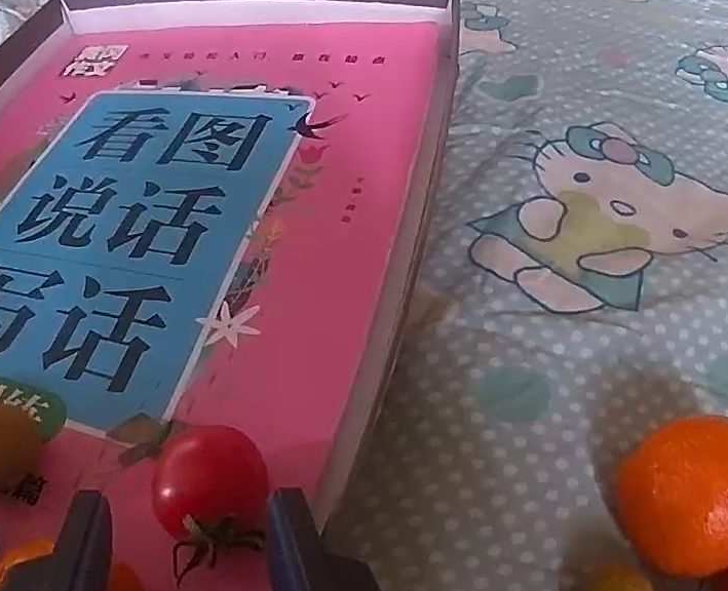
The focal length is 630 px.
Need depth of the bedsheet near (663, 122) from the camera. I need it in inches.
10.4
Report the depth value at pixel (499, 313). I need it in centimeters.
19.6
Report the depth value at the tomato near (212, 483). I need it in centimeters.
13.4
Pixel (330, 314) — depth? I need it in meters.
0.190
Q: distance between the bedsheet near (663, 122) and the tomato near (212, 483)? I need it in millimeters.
250
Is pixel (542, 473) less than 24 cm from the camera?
yes
